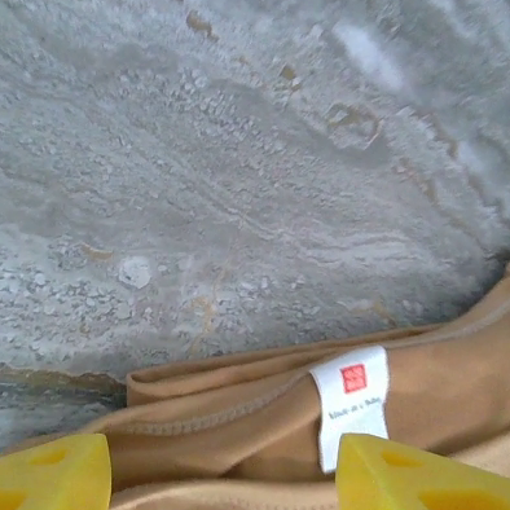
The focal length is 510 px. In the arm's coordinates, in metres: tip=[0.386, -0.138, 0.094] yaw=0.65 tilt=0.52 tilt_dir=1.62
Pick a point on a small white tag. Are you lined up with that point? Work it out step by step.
Small white tag: pixel (352, 404)
Spot straight below the gripper: (157, 380)
Error right in the image: about 0.056 m
Error up in the image: about -0.007 m
Image right, in the arm's axes = (cos(yaw), sin(yaw)) = (cos(0.65), sin(0.65)) = (0.796, 0.605)
Image up, in the arm's axes = (-sin(yaw), cos(yaw)) = (-0.605, 0.796)
Move = error right * image right + error up * image up = 0.056 * (0.796, 0.605) + (-0.007) * (-0.605, 0.796) = (0.049, 0.028) m
New position = tip + move = (0.386, -0.138) + (0.049, 0.028) = (0.435, -0.110) m
Length of the move = sqrt(0.049^2 + 0.028^2) = 0.056 m
Lined up (within 0.02 m)? 0.056 >= 0.02, so no
